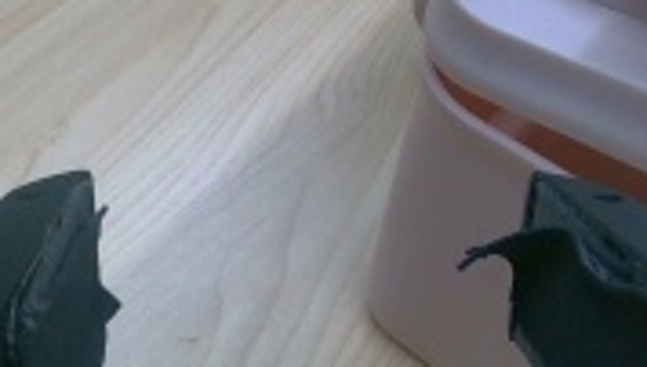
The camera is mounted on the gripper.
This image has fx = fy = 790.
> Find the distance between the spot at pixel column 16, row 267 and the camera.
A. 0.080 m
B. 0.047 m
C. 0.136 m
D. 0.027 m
A.
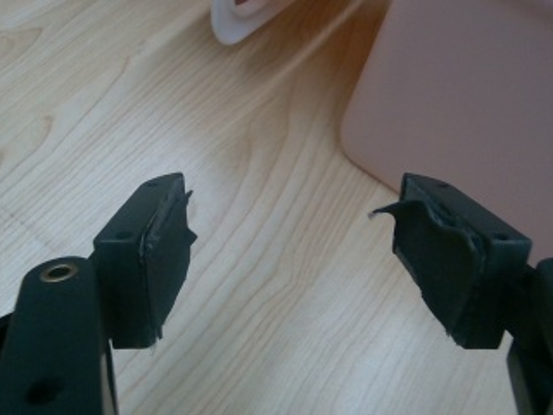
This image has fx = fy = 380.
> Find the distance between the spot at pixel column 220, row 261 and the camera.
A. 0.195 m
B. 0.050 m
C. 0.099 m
A.
